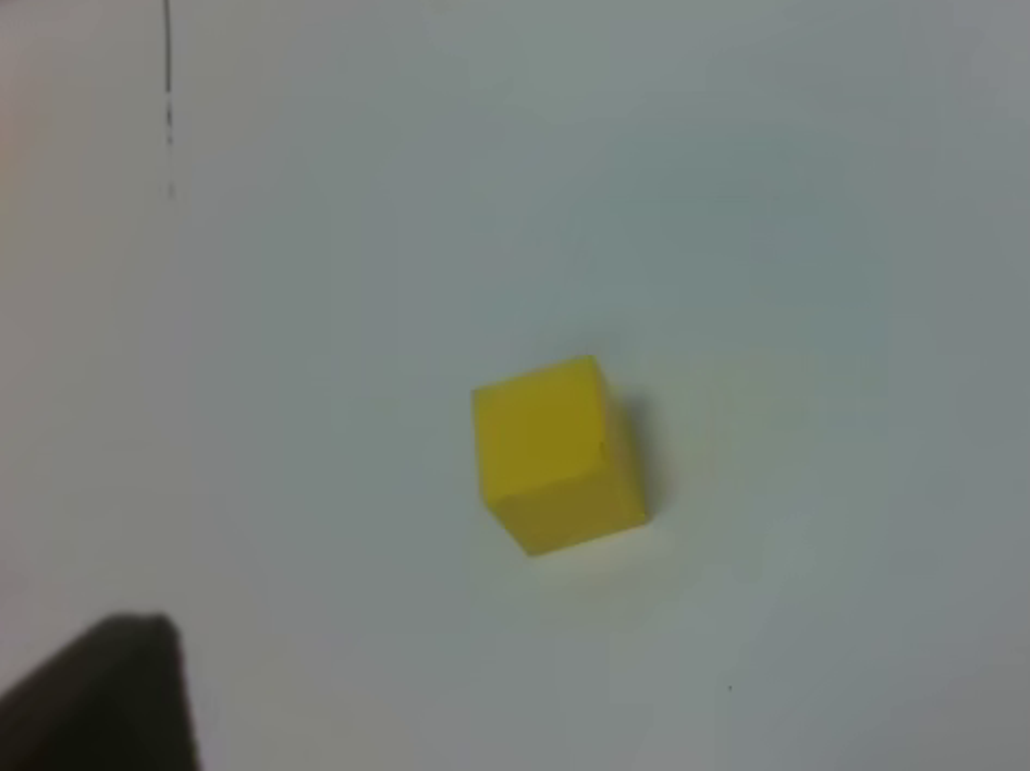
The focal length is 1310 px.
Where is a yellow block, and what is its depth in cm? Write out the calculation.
Location: (556, 456)
Endpoints: (529, 374), (581, 542)
Apparent size = √((581 - 529)² + (542 - 374)²) = 176 px
Actual size ≈ 5.7 cm
Distance from the camera = focal length · actual size / apparent size = 1310 · 5.7 / 176 = 42.4 cm
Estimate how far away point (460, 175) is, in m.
0.54
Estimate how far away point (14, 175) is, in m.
0.61
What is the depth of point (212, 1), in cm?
66.0
